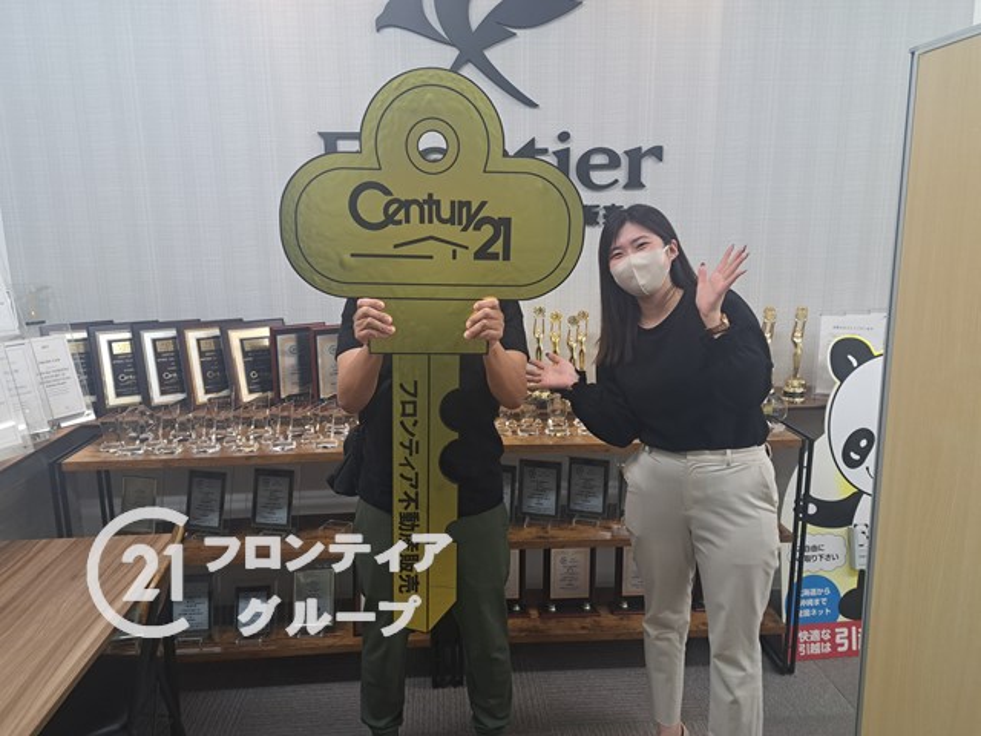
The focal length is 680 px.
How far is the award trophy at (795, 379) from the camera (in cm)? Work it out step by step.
Edge pixels: (797, 308), (796, 402)
Physical size ≈ 37.3 cm
Size in pixels = √((797 − 796)² + (402 − 308)²) = 94 px
Distance from the camera = focal length × physical size ÷ size in pixels = 680 × 37.3 ÷ 94 = 269.8 cm
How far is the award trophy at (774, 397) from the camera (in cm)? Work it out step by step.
Edge pixels: (769, 306), (773, 427)
Physical size ≈ 47.6 cm
Size in pixels = √((773 − 769)² + (427 − 306)²) = 121 px
Distance from the camera = focal length × physical size ÷ size in pixels = 680 × 47.6 ÷ 121 = 267.5 cm
